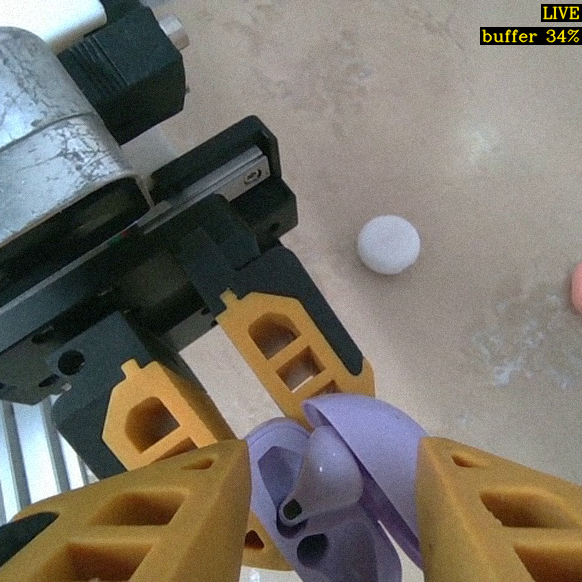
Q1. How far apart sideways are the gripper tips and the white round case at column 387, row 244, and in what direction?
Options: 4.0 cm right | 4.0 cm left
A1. 4.0 cm right

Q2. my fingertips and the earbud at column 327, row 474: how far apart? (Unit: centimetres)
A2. 0.6 cm

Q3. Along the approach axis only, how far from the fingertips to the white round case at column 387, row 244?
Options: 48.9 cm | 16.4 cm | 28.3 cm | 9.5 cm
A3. 28.3 cm

